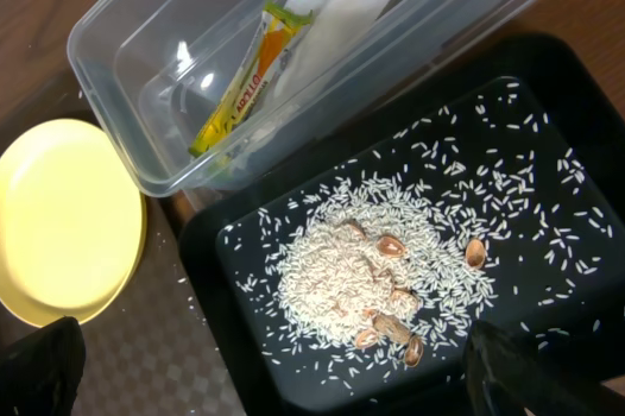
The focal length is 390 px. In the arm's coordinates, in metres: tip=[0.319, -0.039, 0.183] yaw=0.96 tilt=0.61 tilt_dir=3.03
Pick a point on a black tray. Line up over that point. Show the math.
Black tray: at (531, 58)
Where the gripper would land: (354, 286)
Offset right in the picture ≈ 0.114 m
Offset up in the picture ≈ 0.146 m
Picture right, in the arm's axes = (cos(yaw), sin(yaw)) = (cos(0.96), sin(0.96)) = (0.574, 0.819)
Picture up, in the arm's axes = (-sin(yaw), cos(yaw)) = (-0.819, 0.574)
Move = offset right × picture right + offset up × picture up = 0.114 × (0.574, 0.819) + 0.146 × (-0.819, 0.574) = (-0.054, 0.177) m
New position = tip + move = (0.319, -0.039) + (-0.054, 0.177) = (0.265, 0.138) m
Distance to move = √((-0.054)² + 0.177²) = 0.185 m
Lined up before moving (within 0.02 m)? 0.185 ≥ 0.02, so no
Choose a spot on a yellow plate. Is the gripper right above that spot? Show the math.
Yellow plate: at (62, 213)
Where the gripper would land: (354, 286)
Offset right in the picture ≈ -0.265 m
Offset up in the picture ≈ 0.057 m
Picture right, in the arm's axes = (cos(yaw), sin(yaw)) = (cos(0.96), sin(0.96)) = (0.574, 0.819)
Picture up, in the arm's axes = (-sin(yaw), cos(yaw)) = (-0.819, 0.574)
Move = offset right × picture right + offset up × picture up = -0.265 × (0.574, 0.819) + 0.057 × (-0.819, 0.574) = (-0.199, -0.184) m
New position = tip + move = (0.319, -0.039) + (-0.199, -0.184) = (0.120, -0.223) m
Distance to move = √((-0.199)² + (-0.184)²) = 0.271 m
Lined up (within 0.02 m)? 0.271 ≥ 0.02, so no
